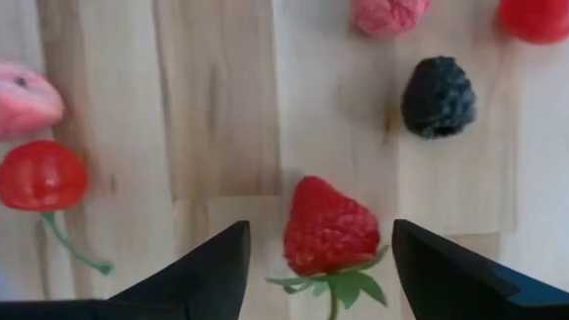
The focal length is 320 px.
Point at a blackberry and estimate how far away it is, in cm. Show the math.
Pixel: (438, 96)
Edges: (438, 56), (438, 137)
Apparent size = 137 − 56 = 81 px
Actual size ≈ 2.6 cm
Depth = focal length × actual size / apparent size = 320 × 2.6 / 81 = 10.3 cm
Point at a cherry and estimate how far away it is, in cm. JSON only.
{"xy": [40, 175], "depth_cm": 10.6}
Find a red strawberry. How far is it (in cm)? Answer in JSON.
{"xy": [329, 229], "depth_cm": 9.7}
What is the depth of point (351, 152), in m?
0.120
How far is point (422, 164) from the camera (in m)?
0.120
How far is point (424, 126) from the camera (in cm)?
10.6
